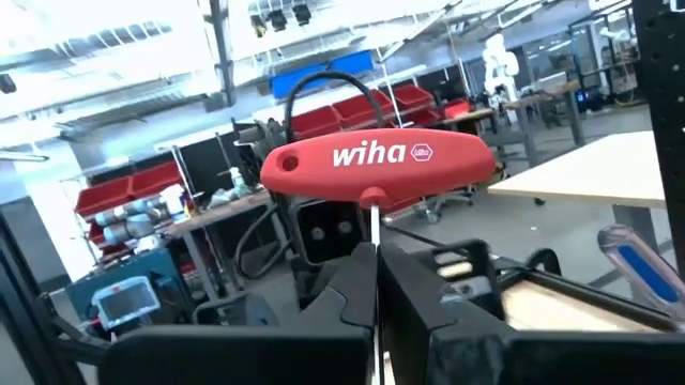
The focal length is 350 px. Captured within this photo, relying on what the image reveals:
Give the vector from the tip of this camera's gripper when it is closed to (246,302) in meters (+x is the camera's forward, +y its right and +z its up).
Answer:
(0.117, -0.074, -0.052)

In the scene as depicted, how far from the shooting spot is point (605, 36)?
184.36 inches

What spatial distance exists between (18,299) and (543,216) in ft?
10.686

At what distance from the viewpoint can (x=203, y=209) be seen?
2.374 metres

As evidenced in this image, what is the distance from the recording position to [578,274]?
1981mm

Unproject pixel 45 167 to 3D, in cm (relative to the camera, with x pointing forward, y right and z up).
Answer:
(398.7, -348.1, 31.1)

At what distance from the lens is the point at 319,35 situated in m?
4.286

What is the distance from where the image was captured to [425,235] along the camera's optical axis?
11.060 ft

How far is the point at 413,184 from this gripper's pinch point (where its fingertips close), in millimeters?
24

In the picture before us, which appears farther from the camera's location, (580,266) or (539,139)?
(539,139)

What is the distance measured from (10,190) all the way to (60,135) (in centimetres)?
80.0

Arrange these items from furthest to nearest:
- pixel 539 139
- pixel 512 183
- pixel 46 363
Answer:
pixel 539 139
pixel 512 183
pixel 46 363

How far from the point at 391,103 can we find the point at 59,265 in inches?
157.13

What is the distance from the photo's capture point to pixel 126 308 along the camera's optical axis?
2.043 m

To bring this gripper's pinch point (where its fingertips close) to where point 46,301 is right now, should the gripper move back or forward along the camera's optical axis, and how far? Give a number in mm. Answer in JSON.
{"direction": "forward", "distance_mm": 333}

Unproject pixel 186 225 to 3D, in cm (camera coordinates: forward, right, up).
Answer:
(221.0, -100.9, -20.0)

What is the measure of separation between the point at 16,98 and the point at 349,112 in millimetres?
3609

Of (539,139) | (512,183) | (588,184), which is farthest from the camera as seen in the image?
(539,139)

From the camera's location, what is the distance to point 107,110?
4139 mm

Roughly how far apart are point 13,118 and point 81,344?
492.1cm

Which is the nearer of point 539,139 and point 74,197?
point 74,197

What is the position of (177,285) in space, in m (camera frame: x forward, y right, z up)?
(2.198, -1.067, -0.582)

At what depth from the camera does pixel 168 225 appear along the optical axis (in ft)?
7.488

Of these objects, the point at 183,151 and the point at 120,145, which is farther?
the point at 120,145

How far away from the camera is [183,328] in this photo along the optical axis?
0.116ft

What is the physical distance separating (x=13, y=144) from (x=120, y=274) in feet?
10.475

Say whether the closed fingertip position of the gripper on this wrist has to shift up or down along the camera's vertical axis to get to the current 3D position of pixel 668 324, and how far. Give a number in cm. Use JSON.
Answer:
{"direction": "down", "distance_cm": 14.4}
